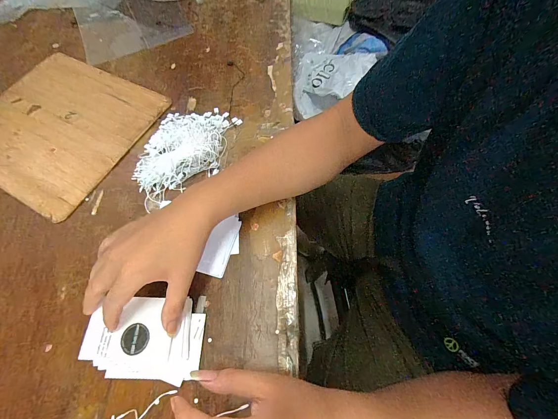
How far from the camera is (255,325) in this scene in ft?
0.991

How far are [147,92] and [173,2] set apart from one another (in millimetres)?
268

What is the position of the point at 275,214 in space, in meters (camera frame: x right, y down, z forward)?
(-0.004, 0.006, 0.358)

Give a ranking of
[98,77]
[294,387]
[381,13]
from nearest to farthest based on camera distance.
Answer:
1. [294,387]
2. [98,77]
3. [381,13]

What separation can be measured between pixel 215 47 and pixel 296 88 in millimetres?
409

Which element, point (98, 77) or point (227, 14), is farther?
point (227, 14)

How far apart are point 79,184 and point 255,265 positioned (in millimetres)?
279

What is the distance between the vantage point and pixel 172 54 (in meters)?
0.507

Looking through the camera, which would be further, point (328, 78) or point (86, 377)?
point (328, 78)

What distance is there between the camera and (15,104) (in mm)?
470

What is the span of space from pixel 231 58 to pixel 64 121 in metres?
0.294

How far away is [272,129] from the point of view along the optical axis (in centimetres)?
41.8

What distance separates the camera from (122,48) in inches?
20.76

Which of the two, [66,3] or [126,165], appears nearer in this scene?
[126,165]

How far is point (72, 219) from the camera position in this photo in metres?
0.372

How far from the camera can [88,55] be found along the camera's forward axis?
51.7cm

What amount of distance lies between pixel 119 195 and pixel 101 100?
7.50 inches

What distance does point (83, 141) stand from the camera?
1.392ft

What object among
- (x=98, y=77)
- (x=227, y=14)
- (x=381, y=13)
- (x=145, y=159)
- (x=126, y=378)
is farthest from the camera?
(x=381, y=13)

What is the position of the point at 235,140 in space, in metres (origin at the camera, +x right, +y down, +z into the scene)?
(-0.064, -0.102, 0.412)

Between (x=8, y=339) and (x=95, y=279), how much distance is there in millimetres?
151

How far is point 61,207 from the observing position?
14.89 inches

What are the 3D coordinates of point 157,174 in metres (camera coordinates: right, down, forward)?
(-0.166, -0.048, 0.378)
